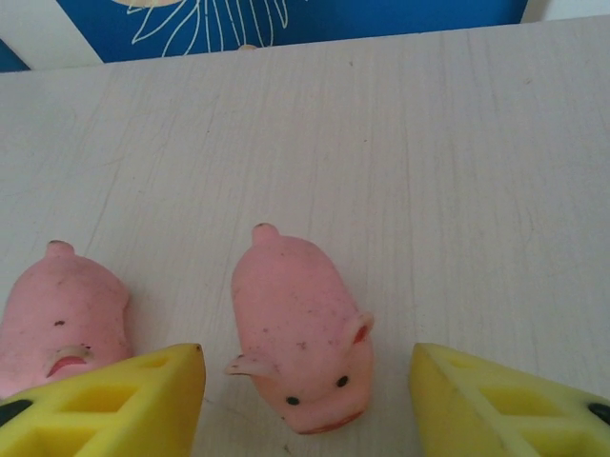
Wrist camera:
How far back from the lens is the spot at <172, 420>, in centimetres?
7.4cm
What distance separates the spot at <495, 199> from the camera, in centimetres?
11.4cm
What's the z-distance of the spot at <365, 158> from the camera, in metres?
0.130m
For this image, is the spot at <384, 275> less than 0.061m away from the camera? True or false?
false
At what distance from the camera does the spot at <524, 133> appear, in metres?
0.123m
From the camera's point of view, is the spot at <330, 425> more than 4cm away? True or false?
true
